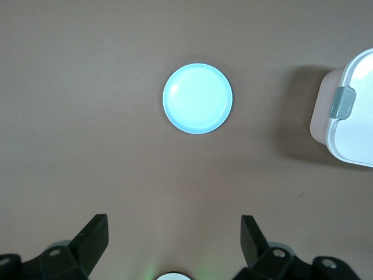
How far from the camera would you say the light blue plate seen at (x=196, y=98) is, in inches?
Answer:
24.1 in
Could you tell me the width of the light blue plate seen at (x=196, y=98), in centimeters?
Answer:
18.7 cm
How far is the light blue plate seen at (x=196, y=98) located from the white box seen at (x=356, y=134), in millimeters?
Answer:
373 mm
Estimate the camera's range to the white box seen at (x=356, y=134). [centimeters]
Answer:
46.9 cm
